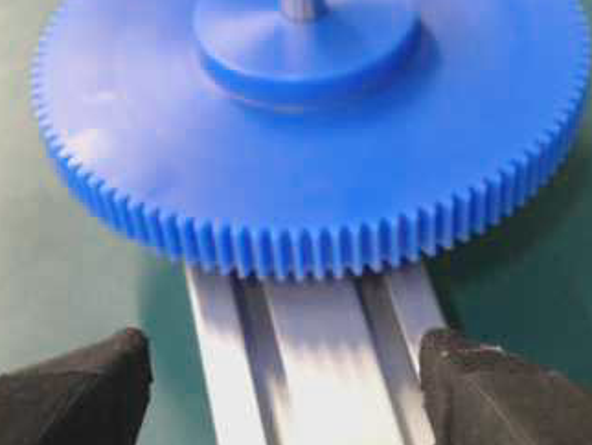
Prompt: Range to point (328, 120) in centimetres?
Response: 30.4 centimetres

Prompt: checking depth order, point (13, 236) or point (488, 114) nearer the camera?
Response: point (488, 114)

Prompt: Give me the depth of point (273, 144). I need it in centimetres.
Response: 30.0 centimetres

